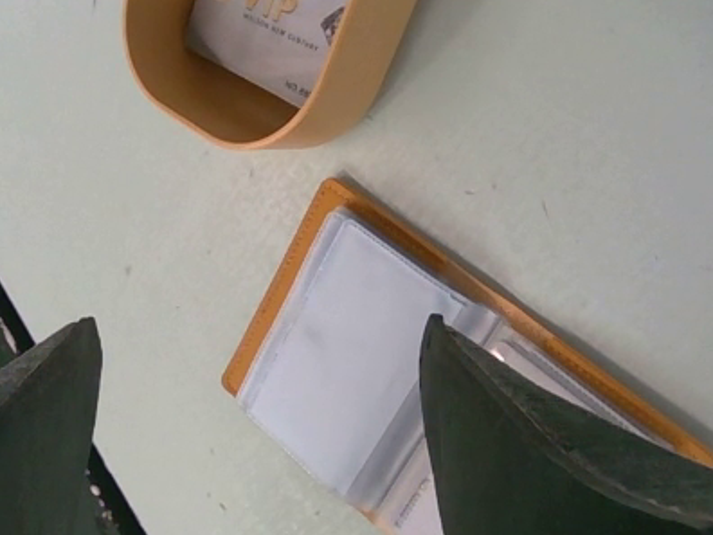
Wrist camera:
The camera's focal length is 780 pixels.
**State how much farther from the camera the point at 685,150 is than the point at 488,397.
A: 0.047m
B: 0.203m
C: 0.125m
D: 0.077m**
C: 0.125m

**what is distance between the point at 685,150 and the point at 411,474
A: 0.062m
B: 0.139m
C: 0.207m
D: 0.093m**
B: 0.139m

**Given 0.19m, is the point at 674,290 nearer the camera than that?
A: Yes
B: No**
B: No

